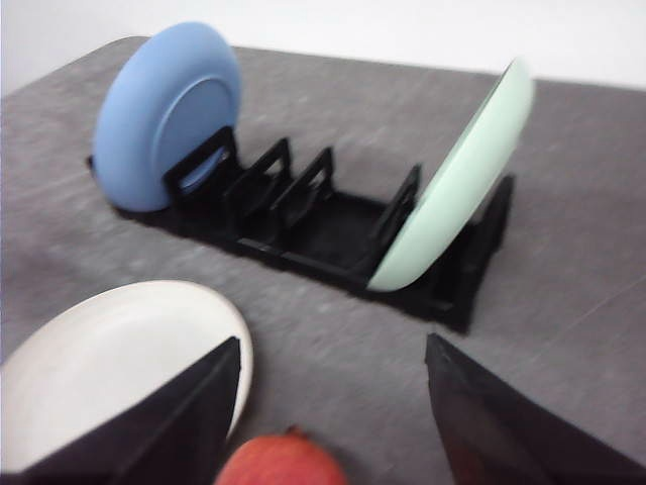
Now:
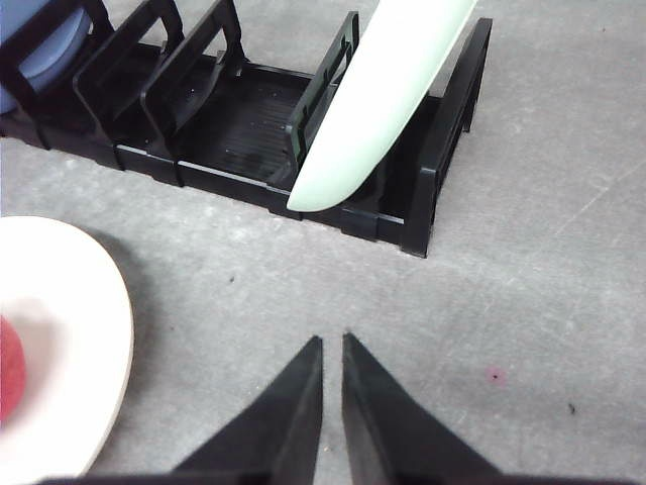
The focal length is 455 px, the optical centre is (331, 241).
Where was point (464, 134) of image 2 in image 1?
[495, 252]
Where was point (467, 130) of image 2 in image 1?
[498, 249]
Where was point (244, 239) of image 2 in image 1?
[327, 312]
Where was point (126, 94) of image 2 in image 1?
[248, 205]
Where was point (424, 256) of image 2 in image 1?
[465, 335]
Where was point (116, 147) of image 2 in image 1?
[238, 239]
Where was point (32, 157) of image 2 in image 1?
[171, 242]
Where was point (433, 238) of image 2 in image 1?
[472, 323]
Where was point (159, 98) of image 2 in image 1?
[284, 208]
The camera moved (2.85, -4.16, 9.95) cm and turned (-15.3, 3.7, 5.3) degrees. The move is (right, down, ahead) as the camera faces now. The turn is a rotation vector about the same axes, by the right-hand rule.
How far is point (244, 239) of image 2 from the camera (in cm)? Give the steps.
Match in image 1: (327, 312)
Lens distortion: small
Without the rotation = (327, 312) rotated by (15.3, -3.7, -5.3) degrees = (298, 191)
Disparity in x = 298 - 244 = 54 px
Pixels from centre = 298 - 331 = -33 px
Depth = (focal length × move right - pixels from centre × move ahead) / disparity = (455 × 2.85 - (-33) × 9.95) / 54 = (1296.75 - (-328.35)) / 54 = 1625.1 / 54 = 30.1 cm
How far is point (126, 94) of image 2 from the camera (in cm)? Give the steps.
Match in image 1: (248, 205)
Lens distortion: small
Without the rotation = (248, 205) rotated by (15.3, -3.7, -5.3) degrees = (202, 86)
Disparity in x = 202 - 126 = 76 px
Pixels from centre = 202 - 331 = -129 px
Depth = (focal length × move right - pixels from centre × move ahead) / disparity = (455 × 2.85 - (-129) × 9.95) / 76 = (1296.75 - (-1283.55)) / 76 = 2580.3 / 76 = 34.0 cm
